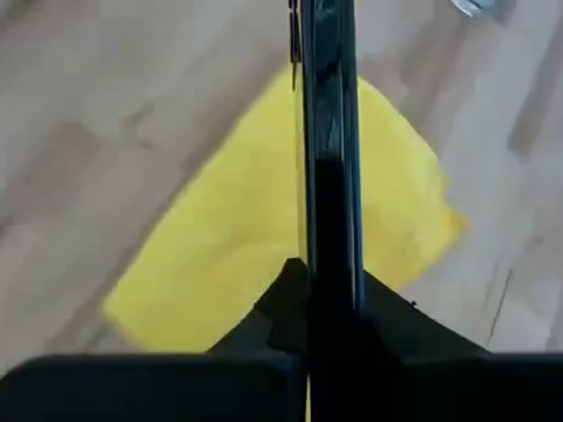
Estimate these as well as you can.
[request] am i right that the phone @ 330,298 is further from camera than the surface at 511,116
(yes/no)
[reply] No
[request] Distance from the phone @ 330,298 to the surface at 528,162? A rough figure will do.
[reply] It comes to 29 centimetres.
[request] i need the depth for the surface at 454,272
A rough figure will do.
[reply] The camera is 25 centimetres from the surface at 454,272.
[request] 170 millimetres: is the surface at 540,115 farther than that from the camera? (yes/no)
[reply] Yes
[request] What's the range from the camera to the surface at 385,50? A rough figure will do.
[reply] Roughly 28 centimetres from the viewpoint.
